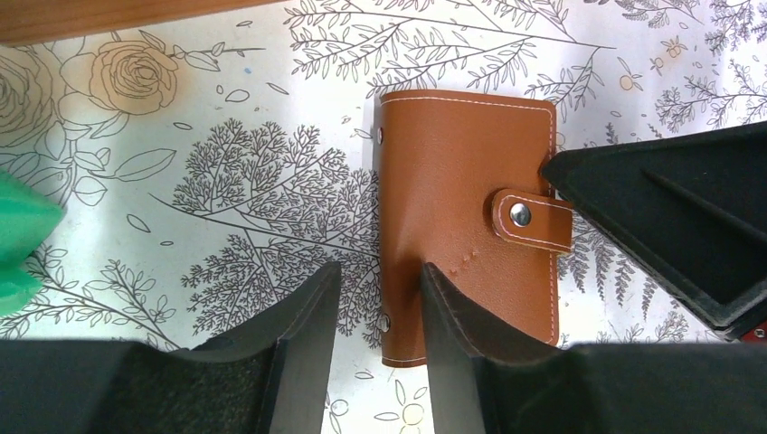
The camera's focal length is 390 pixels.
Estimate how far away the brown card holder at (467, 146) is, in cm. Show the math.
True size: about 7.8 cm
Edges: (381, 229), (570, 225)
Apparent size = sqrt((570 - 381)^2 + (229 - 225)^2) = 189 px
Distance = focal length * true size / apparent size = 390 * 7.8 / 189 = 16.1 cm
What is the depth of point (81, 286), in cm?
12.7
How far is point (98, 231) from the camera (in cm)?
12.8
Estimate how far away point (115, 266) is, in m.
0.130
